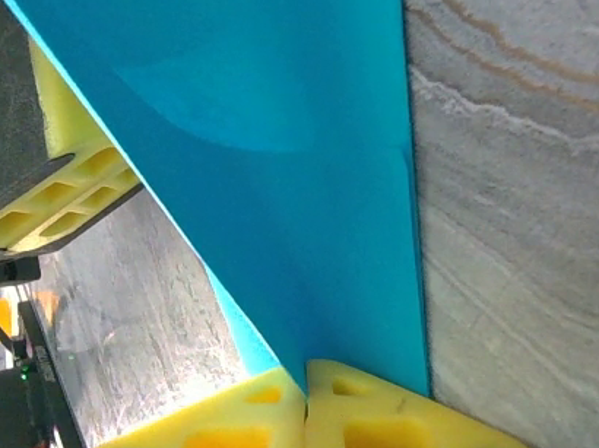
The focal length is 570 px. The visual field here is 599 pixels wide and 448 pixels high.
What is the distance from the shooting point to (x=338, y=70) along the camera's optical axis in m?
0.077

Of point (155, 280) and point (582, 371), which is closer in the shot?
point (582, 371)

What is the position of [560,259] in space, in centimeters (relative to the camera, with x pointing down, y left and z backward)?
(0.4, -2.9, -6.4)

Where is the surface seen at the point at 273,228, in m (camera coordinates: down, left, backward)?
(0.001, 0.004, -0.082)

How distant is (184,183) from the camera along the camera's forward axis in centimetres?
7.7

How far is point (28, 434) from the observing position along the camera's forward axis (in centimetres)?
39.4

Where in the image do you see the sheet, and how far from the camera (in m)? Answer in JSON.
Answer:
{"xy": [241, 44], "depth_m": 0.076}

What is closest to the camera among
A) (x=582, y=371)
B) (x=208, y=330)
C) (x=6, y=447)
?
(x=582, y=371)

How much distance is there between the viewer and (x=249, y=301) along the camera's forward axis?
82 millimetres

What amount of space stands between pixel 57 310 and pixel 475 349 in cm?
33.7

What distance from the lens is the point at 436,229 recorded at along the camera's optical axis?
0.079m

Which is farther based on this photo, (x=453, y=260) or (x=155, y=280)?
(x=155, y=280)

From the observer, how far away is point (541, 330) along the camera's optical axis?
0.067 meters

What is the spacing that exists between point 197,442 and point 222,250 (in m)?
0.025

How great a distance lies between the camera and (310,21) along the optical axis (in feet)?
0.250

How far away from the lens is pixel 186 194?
77 mm

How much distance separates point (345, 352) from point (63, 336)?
1.028ft
